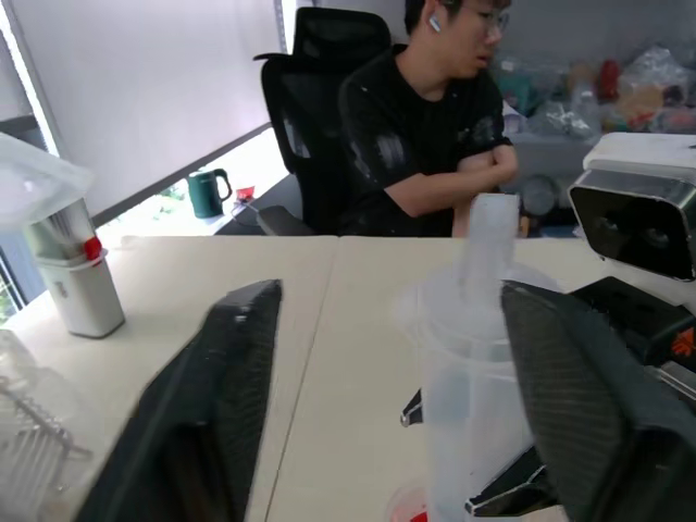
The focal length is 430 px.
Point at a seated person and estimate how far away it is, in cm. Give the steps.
Position in the image: (435, 120)
Opposite edges: (340, 118), (502, 118)
Apparent size = 502 - 340 = 162 px
Physical size ≈ 36.6 cm
Distance = focal length × physical size / apparent size = 430 × 36.6 / 162 = 97.1 cm
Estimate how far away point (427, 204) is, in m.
0.94
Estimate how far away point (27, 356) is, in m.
0.27
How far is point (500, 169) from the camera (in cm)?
94.0
